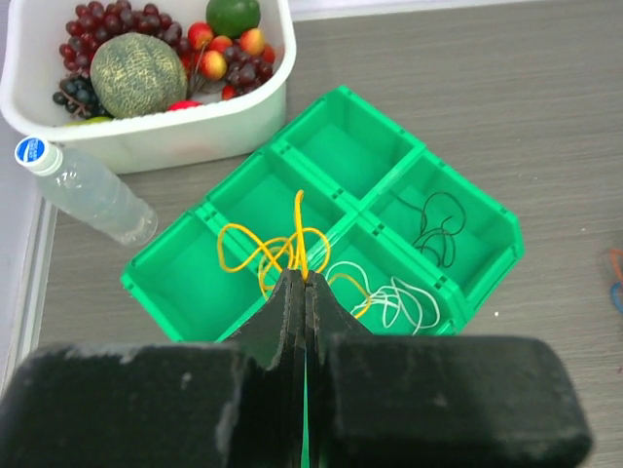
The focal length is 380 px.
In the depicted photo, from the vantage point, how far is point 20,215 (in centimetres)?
55.7

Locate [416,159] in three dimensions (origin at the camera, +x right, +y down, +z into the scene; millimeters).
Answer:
(124, -92, 458)

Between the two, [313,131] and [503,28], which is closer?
[313,131]

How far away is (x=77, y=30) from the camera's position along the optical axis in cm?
51.5

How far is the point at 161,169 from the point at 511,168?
504 mm

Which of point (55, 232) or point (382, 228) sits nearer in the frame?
point (382, 228)

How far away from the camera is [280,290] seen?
12.2 cm

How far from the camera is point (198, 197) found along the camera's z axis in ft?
1.771

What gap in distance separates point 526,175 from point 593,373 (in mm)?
267

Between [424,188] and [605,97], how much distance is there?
1.113ft

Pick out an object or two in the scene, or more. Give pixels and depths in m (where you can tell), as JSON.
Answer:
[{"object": "yellow cable", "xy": [255, 249]}, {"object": "clear plastic bottle", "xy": [83, 190]}, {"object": "black cable", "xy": [435, 222]}, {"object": "green divided tray", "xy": [496, 227], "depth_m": 0.456}]

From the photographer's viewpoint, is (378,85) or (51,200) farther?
(378,85)

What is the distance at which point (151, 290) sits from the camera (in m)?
0.454

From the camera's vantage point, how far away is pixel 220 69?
530mm

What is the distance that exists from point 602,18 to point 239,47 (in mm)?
595

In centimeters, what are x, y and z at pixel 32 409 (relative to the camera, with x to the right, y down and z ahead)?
(-2.3, 1.4, 3.1)

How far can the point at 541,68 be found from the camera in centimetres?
59.7

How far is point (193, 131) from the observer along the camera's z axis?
17.75 inches
